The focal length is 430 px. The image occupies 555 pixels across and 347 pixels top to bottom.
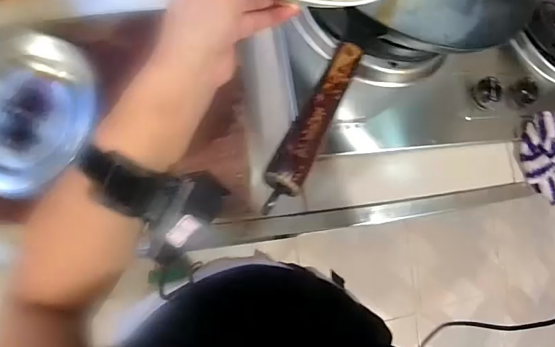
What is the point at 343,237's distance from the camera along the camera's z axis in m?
1.42

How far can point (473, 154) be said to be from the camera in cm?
61.6

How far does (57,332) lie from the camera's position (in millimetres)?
232

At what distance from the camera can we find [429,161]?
0.60 meters

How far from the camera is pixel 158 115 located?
0.869ft

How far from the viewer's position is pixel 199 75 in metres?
0.27

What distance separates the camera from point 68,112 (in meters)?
0.50

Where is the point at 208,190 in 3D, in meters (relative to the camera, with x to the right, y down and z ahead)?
(-0.083, 0.021, 0.512)

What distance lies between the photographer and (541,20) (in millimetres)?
679

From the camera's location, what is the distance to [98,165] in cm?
26.0
